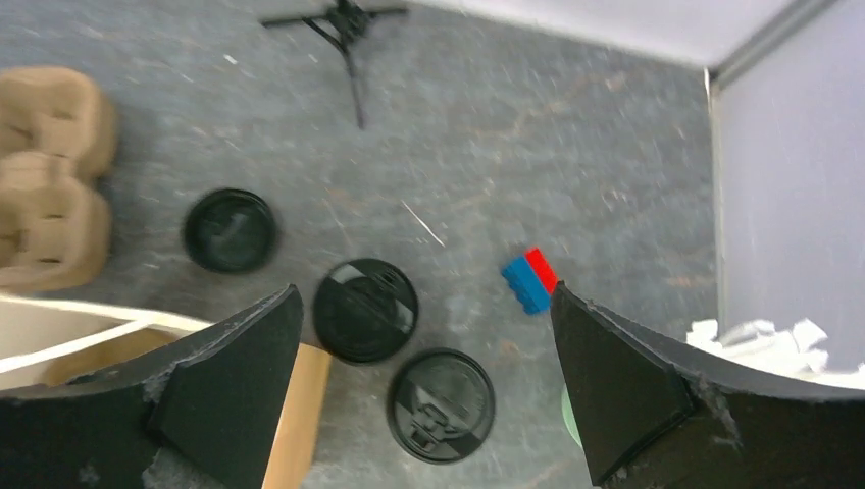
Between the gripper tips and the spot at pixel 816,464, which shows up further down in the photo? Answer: the spot at pixel 816,464
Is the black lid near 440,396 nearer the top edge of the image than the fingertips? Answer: no
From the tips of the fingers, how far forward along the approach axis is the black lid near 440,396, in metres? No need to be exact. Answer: 0.05 metres
